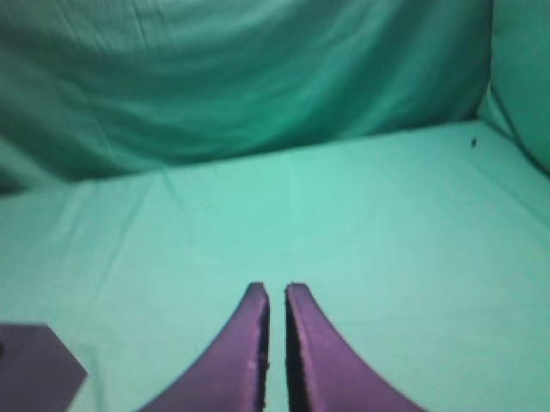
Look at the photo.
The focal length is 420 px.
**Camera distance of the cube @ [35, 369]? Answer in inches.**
approximately 13.8 in

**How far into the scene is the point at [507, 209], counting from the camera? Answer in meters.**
approximately 0.449 m

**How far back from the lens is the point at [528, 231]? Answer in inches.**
approximately 16.5 in

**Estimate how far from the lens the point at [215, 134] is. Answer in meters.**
approximately 0.627 m

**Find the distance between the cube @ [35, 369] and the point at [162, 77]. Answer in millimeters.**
approximately 372 mm

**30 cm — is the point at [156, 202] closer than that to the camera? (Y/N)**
N

